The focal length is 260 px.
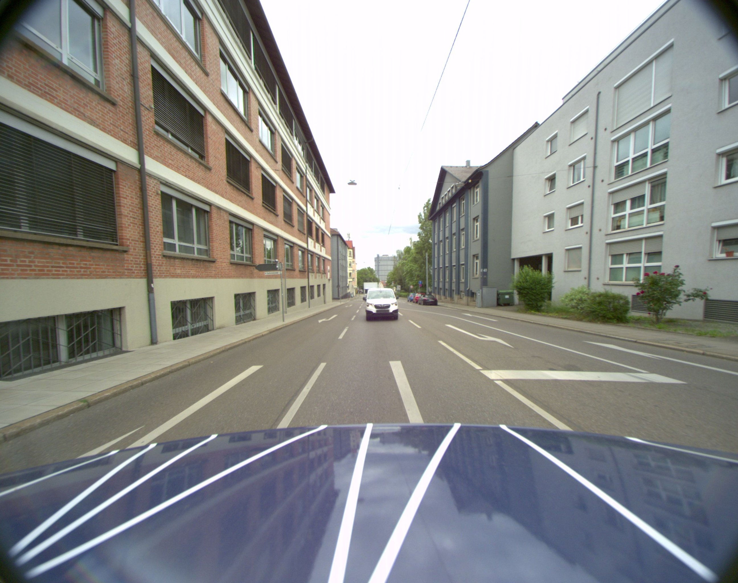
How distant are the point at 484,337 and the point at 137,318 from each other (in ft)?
35.3

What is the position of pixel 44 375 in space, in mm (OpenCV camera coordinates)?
(-6652, 1647, 5297)

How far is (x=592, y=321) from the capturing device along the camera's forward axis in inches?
482

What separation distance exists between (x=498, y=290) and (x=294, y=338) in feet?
67.9

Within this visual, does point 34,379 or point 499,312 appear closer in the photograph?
point 34,379

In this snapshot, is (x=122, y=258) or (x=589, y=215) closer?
(x=122, y=258)

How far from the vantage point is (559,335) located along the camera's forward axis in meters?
10.2

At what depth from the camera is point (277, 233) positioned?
58.6ft

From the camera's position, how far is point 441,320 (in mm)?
14796

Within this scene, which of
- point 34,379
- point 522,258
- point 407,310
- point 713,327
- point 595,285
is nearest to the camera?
point 34,379

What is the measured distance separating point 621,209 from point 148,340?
21.5 metres

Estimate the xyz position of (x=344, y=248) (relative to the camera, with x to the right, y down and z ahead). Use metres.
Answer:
(-6.33, -11.24, 63.27)

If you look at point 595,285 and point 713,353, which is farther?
point 595,285

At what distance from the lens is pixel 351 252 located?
79957mm

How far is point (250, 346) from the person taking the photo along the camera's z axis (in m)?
8.61

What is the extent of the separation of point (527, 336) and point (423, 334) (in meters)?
3.87

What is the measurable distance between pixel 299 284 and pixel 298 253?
2731 mm

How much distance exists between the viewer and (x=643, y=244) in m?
12.6

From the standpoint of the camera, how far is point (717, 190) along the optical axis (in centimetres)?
968

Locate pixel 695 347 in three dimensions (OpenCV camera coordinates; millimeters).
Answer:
(9255, 1517, 7379)

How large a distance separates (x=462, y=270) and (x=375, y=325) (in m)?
20.7

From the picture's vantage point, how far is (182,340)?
9311 mm

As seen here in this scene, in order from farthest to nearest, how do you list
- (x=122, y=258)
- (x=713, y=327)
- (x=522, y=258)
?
1. (x=522, y=258)
2. (x=713, y=327)
3. (x=122, y=258)
